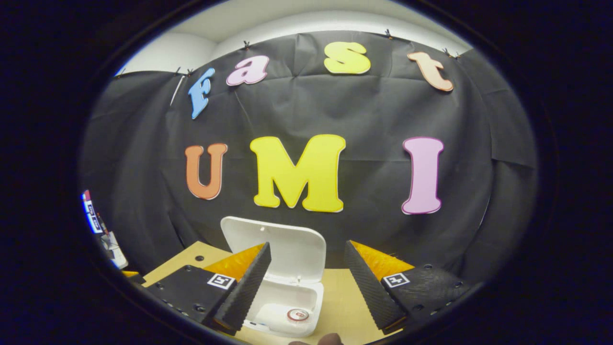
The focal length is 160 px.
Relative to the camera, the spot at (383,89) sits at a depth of 41.5 cm.
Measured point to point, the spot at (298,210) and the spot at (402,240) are 44.1 cm apart.
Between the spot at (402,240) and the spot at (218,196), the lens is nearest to the spot at (402,240).
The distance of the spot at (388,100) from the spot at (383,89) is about 5.5 cm.
